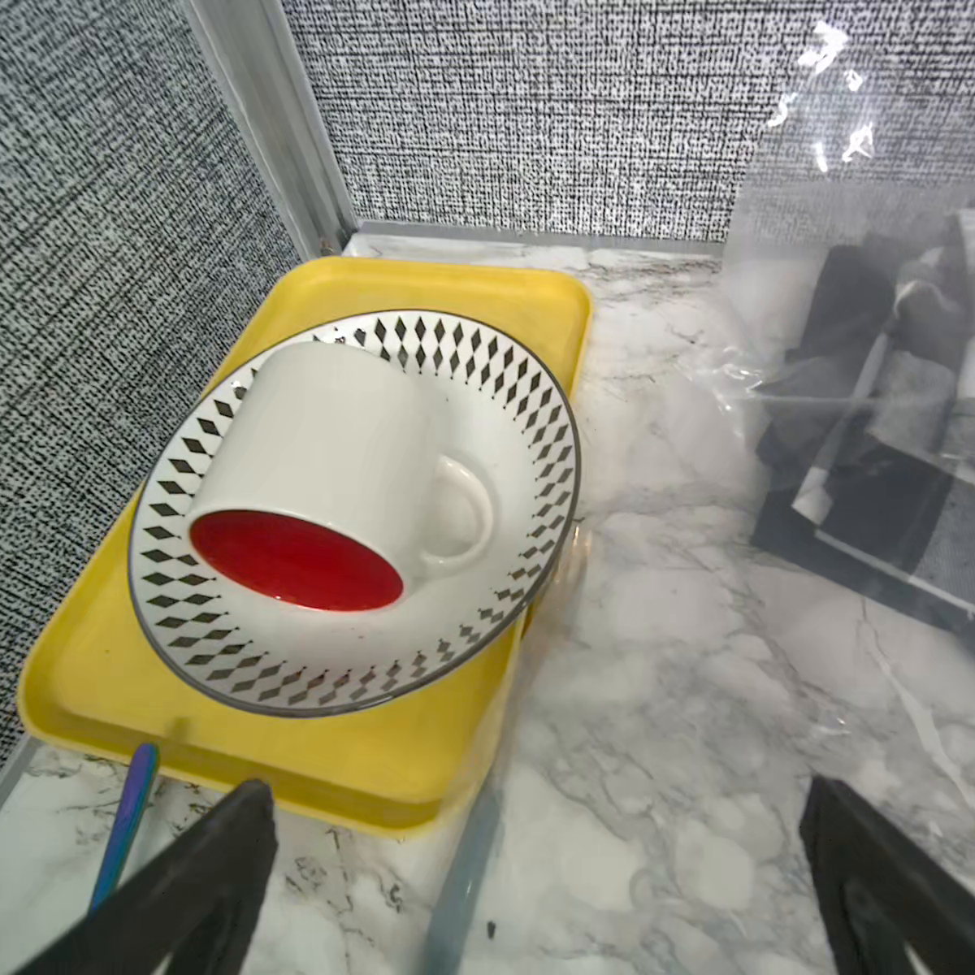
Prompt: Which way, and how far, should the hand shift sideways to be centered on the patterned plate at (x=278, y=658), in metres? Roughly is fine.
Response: 0.10m left

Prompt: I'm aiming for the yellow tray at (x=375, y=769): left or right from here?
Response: left

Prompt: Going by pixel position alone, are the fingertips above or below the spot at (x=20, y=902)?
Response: above

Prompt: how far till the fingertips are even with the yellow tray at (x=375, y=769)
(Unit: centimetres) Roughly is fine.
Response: 8cm

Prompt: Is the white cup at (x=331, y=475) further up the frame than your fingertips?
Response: yes

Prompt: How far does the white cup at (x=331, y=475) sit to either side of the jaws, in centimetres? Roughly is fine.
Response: 7cm left

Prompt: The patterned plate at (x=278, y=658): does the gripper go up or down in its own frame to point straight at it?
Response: down

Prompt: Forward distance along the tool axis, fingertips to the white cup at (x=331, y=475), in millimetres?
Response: 112mm

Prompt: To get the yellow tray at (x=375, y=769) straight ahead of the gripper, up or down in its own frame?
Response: down

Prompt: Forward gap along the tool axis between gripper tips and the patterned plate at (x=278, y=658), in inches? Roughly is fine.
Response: 4in

